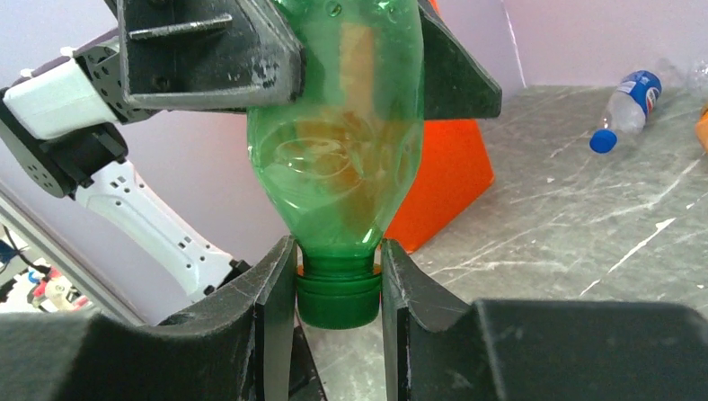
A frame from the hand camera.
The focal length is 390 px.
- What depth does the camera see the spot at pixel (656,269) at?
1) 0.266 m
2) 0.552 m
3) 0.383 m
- 3
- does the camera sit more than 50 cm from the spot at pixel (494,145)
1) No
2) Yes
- 2
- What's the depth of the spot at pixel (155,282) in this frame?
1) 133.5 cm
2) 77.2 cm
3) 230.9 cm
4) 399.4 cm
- 2
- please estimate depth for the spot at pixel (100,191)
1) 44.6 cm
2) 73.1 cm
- 1
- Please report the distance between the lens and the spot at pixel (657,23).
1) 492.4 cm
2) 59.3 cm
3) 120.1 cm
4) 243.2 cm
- 2
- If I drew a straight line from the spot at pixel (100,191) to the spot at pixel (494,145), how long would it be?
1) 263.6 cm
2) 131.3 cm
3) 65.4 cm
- 3
